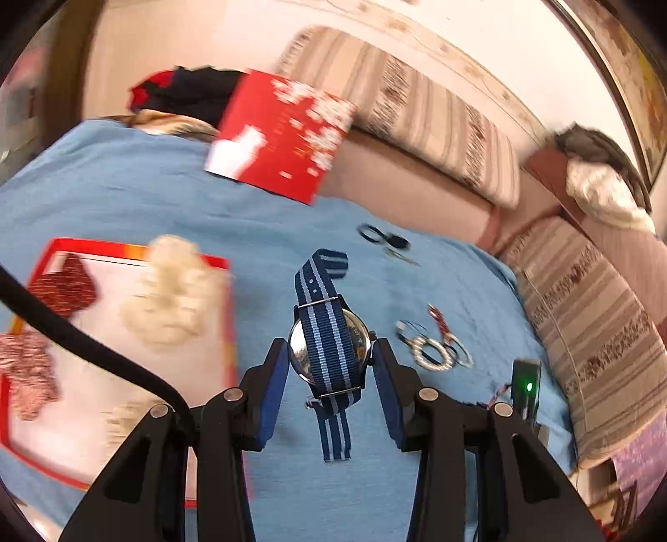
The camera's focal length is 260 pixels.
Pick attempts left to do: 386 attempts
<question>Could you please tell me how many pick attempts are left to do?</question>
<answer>386 attempts</answer>
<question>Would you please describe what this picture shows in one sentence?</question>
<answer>A two-jawed gripper is positioned around a wristwatch above a blue cloth, with a red-rimmed tray of scrunchie-like items, a few small accessories and striped cushions around it.</answer>
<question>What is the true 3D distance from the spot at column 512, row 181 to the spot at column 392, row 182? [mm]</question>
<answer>roughly 406 mm</answer>
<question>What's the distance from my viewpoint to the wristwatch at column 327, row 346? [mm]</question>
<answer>roughly 119 mm</answer>
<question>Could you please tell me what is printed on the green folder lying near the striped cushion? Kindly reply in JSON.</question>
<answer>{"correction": "The flat item near the striped cushion is red, not green.", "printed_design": "white floral or snowflake-like shapes"}</answer>
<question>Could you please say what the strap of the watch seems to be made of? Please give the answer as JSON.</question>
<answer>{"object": "watch strap", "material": "woven fabric, possibly nylon"}</answer>
